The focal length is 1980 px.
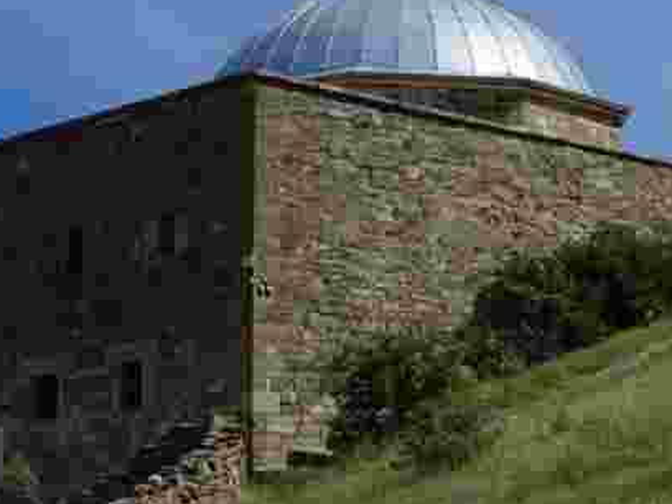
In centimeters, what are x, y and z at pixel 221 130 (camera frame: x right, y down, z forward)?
(-142, -150, 2462)

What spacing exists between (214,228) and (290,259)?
1.01m

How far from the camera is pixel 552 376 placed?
2413 cm

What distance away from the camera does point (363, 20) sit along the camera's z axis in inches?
1221

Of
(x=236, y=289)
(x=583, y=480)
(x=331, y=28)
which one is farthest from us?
(x=331, y=28)

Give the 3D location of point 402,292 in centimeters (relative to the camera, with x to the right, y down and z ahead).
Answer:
(86, 52, 2547)

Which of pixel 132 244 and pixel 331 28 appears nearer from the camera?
pixel 132 244

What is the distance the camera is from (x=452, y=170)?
2617 centimetres

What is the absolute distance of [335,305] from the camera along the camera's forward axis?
80.7ft

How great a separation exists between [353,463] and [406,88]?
28.4ft

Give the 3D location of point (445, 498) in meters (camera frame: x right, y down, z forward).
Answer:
(1.07, 2.41, 19.38)

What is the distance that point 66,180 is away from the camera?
86.8 feet

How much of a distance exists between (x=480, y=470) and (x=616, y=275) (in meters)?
7.17

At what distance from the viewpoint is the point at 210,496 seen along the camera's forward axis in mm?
21925

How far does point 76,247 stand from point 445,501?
863cm

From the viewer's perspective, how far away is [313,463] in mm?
23278

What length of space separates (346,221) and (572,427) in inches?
211

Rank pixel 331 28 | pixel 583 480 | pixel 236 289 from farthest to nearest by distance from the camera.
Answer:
pixel 331 28 → pixel 236 289 → pixel 583 480

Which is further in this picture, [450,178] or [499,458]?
[450,178]

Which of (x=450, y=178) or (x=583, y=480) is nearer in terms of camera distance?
(x=583, y=480)

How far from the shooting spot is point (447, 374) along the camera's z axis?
80.1ft

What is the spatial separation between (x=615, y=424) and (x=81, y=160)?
30.6 feet

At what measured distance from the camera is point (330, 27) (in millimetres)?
31061
